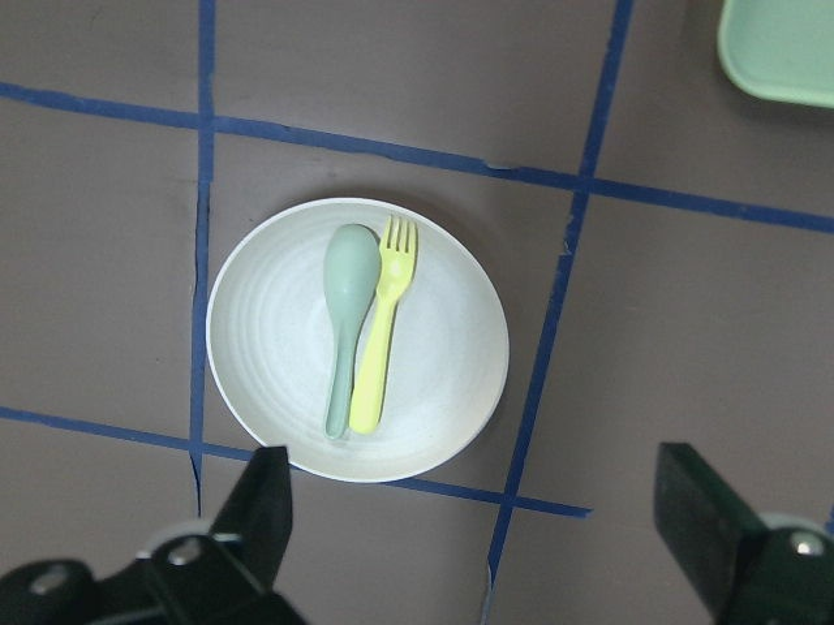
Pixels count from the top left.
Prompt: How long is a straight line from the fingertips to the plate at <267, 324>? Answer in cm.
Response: 28.9

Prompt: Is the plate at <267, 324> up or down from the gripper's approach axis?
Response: down

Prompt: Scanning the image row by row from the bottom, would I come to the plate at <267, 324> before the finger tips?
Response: no

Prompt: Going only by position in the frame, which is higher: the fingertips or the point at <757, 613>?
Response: the fingertips

